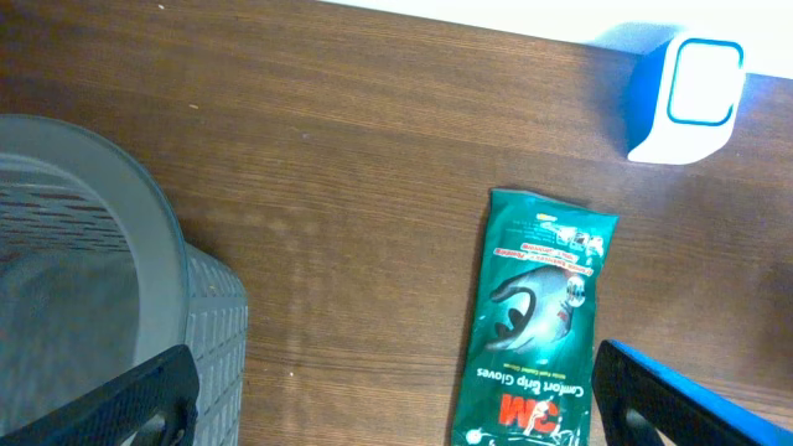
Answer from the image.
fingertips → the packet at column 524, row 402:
37.0cm
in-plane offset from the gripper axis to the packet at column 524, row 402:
13.0cm right, then 27.0cm down
